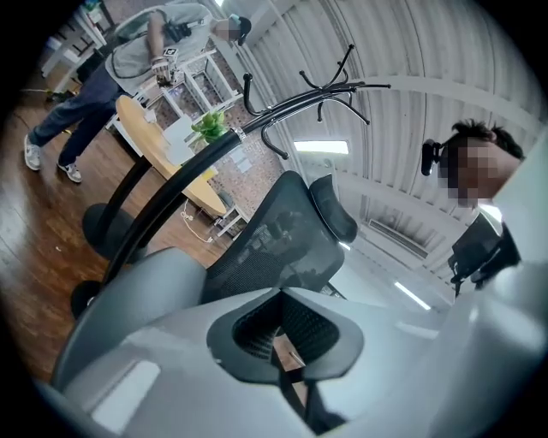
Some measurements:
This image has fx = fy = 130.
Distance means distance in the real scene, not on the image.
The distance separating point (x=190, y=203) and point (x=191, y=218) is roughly 0.5 m.
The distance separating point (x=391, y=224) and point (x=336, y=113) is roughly 2.4 m.
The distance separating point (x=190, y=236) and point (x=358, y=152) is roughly 3.0 m.
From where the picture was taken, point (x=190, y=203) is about 2.3 m away.
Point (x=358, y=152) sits 1.9 m from the camera.
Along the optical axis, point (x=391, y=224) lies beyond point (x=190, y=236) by 0.6 m.
